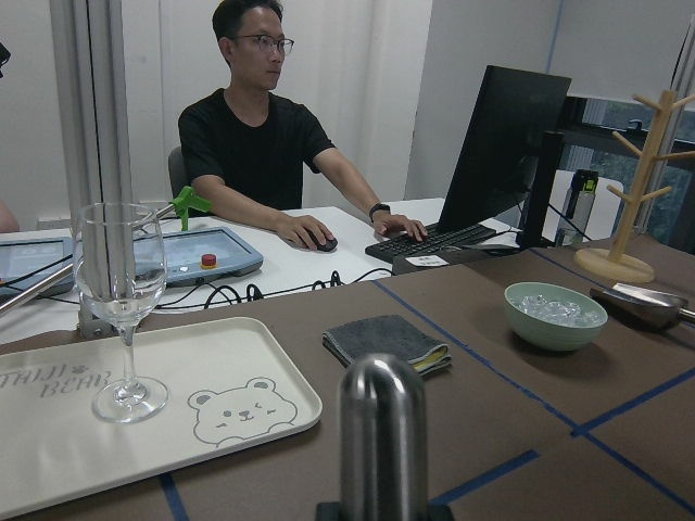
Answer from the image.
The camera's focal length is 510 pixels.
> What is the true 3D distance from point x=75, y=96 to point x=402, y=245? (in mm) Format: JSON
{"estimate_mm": 874}
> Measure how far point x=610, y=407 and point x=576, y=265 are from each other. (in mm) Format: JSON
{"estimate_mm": 485}
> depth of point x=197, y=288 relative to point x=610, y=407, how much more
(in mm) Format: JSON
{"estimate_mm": 396}
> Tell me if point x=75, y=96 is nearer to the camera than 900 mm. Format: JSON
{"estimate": true}
